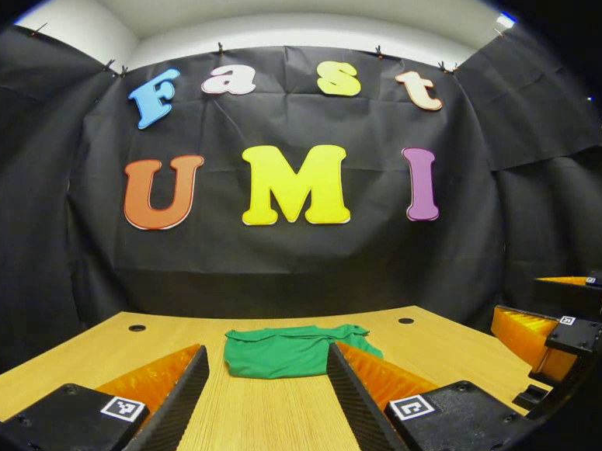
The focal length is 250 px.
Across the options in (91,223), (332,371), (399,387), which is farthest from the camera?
(91,223)

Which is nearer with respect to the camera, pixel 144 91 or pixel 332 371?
pixel 332 371

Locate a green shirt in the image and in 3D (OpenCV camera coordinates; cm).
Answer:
[286, 350], at (-2.7, 31.5, 48.9)

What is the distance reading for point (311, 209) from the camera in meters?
0.760

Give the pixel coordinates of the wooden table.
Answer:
(259,426)

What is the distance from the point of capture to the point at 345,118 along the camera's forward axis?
83.1 cm

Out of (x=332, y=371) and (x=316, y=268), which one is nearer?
(x=332, y=371)

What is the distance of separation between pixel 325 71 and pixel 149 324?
1.237m

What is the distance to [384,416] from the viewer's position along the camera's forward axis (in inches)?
2.36

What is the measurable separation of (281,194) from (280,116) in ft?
1.090

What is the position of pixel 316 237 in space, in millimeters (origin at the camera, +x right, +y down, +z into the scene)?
(47, 42, 747)

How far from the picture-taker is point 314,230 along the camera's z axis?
75.3 centimetres

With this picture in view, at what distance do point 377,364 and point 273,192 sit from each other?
0.691m

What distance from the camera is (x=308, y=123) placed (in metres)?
0.809

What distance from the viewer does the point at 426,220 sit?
0.775 metres

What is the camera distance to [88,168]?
2.098 feet

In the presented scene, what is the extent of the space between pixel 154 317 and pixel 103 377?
37.8cm

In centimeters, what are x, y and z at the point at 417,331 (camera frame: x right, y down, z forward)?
(32.6, 31.4, 56.4)

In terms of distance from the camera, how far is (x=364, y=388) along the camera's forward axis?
85 millimetres
